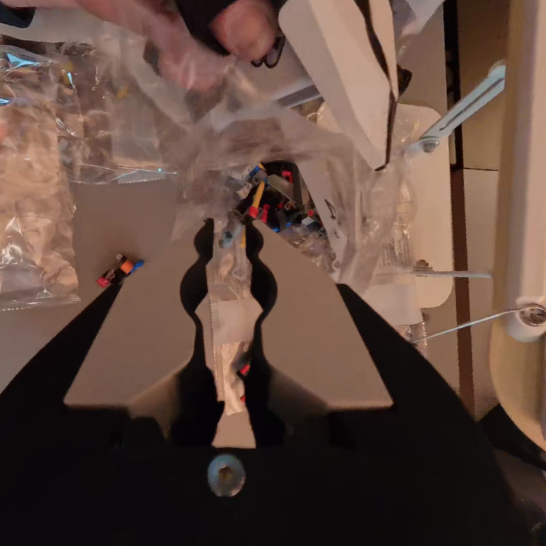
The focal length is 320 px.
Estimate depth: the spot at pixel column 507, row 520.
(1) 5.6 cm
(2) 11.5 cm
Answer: 1
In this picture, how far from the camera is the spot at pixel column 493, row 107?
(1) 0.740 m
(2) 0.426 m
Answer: 2
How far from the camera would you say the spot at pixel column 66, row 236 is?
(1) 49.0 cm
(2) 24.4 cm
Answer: 2
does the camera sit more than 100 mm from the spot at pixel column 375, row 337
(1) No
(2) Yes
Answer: 1
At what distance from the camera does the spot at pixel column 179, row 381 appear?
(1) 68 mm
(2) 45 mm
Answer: 1
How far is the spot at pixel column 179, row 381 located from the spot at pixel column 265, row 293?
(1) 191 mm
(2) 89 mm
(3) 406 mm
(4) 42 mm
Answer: 4
